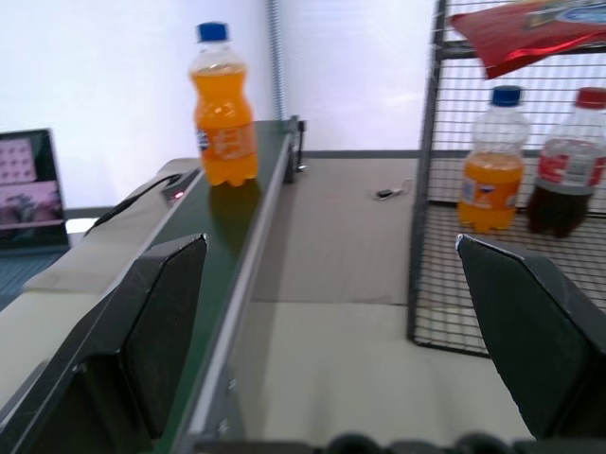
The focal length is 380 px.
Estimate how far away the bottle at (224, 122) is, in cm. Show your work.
Actual size ≈ 14.8 cm
Opposite edges: (211, 39), (234, 185)
Apparent size = sqrt((234 - 211)^2 + (185 - 39)^2) = 148 px
Depth = focal length * actual size / apparent size = 380 * 14.8 / 148 = 38.0 cm
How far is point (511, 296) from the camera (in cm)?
7.9
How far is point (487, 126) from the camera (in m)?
0.397
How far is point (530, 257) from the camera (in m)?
0.078
